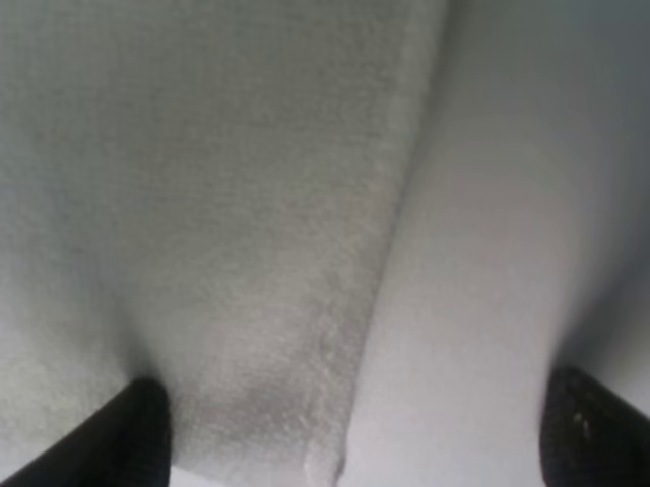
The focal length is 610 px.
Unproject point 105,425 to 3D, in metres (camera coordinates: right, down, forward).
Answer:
(-0.036, 0.029, 0.099)

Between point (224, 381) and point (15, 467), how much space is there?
0.05 meters

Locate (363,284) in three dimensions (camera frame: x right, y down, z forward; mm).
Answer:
(6, 7, 112)

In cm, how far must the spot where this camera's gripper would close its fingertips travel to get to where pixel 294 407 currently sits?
1.1

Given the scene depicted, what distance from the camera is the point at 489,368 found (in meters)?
0.12

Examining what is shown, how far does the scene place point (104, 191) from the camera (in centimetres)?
10.9

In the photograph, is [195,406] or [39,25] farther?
[195,406]

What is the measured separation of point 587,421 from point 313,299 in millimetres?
51

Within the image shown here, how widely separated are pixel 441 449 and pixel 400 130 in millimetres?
67

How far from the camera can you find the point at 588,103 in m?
0.10

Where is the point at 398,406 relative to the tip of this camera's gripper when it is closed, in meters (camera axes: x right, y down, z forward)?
(0.010, 0.001, -0.002)

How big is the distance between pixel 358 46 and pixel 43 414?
9.9cm

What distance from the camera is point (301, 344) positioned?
0.386 ft

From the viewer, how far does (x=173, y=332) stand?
0.393 feet

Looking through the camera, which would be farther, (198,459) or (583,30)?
(198,459)

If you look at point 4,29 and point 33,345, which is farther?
point 33,345

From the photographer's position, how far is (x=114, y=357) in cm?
12.3

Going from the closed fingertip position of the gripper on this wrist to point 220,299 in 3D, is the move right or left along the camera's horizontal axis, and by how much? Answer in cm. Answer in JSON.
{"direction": "left", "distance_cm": 2.4}

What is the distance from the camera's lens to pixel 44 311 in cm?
12.0

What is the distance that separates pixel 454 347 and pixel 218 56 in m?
0.07

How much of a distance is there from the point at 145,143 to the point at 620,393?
0.10 m

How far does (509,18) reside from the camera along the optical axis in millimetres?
93

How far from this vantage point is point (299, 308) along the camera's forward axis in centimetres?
11.5

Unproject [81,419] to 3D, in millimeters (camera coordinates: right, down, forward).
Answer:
(-51, 35, 127)
